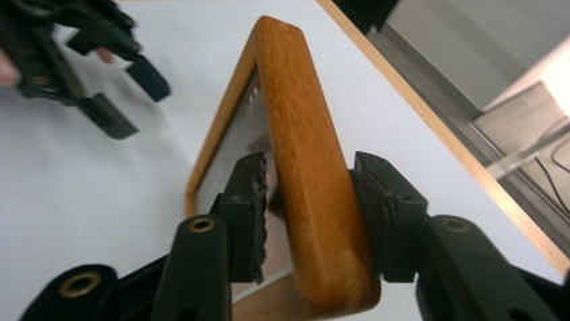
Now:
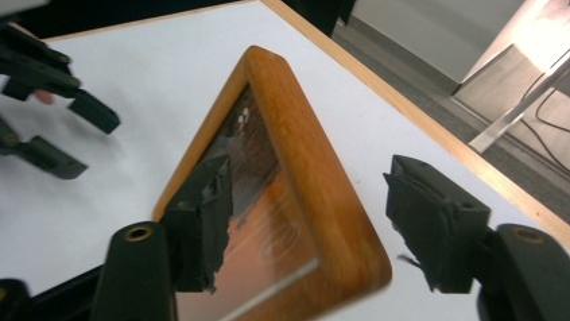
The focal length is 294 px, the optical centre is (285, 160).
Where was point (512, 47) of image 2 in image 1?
[540, 84]
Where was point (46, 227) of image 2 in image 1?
[89, 180]
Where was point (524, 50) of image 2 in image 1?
[552, 89]
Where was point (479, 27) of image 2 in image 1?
[512, 58]
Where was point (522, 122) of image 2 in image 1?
[536, 160]
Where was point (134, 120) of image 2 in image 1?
[179, 92]
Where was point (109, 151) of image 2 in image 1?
[153, 119]
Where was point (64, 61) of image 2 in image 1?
[129, 24]
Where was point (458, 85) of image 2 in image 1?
[480, 112]
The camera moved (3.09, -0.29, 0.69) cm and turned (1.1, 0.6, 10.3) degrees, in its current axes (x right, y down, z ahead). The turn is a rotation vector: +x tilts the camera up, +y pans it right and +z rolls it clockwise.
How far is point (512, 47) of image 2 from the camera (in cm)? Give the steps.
In image 1: (540, 84)
Lens distortion: small
With the camera's turn undone = (540, 84) rotated by (-1.1, -0.6, -10.3) degrees = (516, 47)
Disparity in x = 516 - 512 = 4 px, too small to triangulate
Estimated depth ≈ 214.3 cm
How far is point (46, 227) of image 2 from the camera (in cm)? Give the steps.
In image 1: (89, 180)
Lens distortion: small
With the camera's turn undone = (89, 180) rotated by (-1.1, -0.6, -10.3) degrees = (91, 221)
Disparity in x = 91 - 46 = 45 px
Pixels from centre = 91 - 285 = -194 px
Depth = (focal length * move right - pixels from centre * move ahead) / disparity = (294 * 3.09 - (-194) * 0.69) / 45 = (908.46 - (-133.86)) / 45 = 1042.32 / 45 = 23.2 cm
